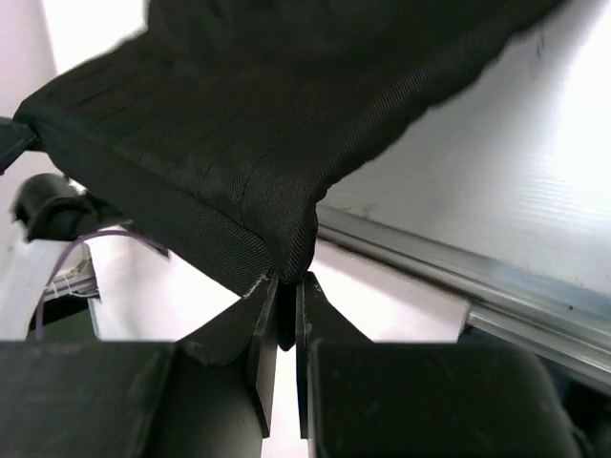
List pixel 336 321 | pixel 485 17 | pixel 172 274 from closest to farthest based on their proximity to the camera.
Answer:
pixel 336 321 < pixel 485 17 < pixel 172 274

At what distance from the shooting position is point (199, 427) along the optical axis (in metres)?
0.045

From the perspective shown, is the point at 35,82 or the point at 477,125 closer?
the point at 477,125

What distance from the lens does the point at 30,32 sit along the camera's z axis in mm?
643

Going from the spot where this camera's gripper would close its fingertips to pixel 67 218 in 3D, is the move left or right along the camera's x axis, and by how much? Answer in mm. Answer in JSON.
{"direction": "left", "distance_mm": 305}

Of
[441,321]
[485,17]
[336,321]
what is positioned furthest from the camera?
[441,321]

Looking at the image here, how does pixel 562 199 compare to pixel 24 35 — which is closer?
pixel 562 199

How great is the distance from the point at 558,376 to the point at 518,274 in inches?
2.77

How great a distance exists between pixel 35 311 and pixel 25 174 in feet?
1.064

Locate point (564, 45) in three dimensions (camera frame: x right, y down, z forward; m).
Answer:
(0.130, -0.095, 0.185)

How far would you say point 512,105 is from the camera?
0.685 ft

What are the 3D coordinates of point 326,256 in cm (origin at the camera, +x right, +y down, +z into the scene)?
(1.8, 2.0, 34.2)

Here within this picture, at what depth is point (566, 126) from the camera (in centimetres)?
19.5

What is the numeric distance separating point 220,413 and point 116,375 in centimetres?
2.7

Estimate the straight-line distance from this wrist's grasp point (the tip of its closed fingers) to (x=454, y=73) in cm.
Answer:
11.7

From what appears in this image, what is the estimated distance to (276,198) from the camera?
139mm

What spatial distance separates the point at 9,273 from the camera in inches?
19.14

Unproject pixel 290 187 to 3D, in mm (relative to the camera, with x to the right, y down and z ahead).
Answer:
(-6, -17, 137)

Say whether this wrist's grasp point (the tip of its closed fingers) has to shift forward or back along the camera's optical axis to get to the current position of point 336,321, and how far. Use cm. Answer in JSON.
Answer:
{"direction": "back", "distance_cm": 6.0}

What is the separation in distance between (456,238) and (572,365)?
0.339 ft

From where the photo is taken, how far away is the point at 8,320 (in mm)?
499

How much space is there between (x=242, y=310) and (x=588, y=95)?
0.202 metres

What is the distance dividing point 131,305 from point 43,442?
83.2cm

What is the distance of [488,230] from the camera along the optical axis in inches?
9.41

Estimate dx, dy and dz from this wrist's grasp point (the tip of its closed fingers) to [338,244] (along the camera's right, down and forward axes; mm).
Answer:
(35, -8, 182)

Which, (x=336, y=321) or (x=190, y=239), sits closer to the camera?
(x=336, y=321)

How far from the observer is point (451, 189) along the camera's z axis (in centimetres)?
24.7
